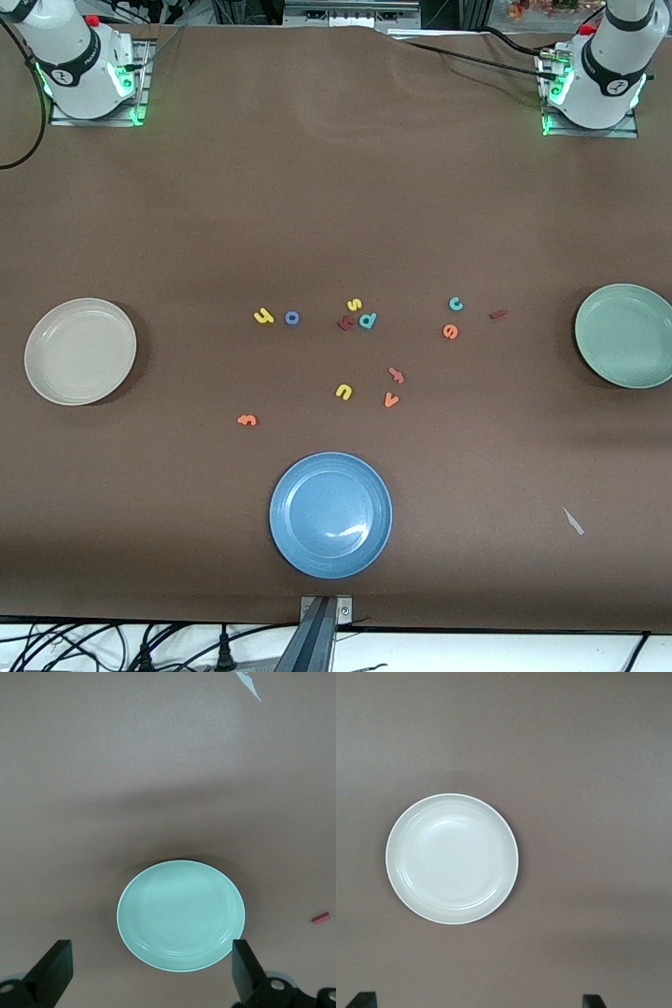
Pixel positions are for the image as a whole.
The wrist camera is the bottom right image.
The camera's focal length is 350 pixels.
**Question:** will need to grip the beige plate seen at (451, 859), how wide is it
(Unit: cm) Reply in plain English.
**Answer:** The true width of the beige plate seen at (451, 859) is 20.0 centimeters.

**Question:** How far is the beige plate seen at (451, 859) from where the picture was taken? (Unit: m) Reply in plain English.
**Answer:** The beige plate seen at (451, 859) has a depth from the camera of 0.541 meters.

